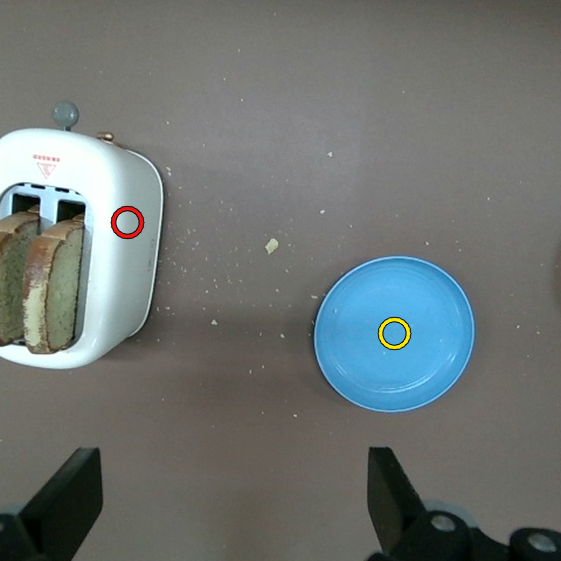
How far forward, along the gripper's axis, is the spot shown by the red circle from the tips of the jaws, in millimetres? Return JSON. {"value_mm": 267}
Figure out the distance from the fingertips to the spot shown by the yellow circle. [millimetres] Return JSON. {"value_mm": 447}
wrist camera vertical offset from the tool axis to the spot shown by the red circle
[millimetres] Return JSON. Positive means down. {"down_mm": -98}
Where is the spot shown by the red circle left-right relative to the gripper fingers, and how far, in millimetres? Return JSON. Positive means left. {"left_mm": 119}
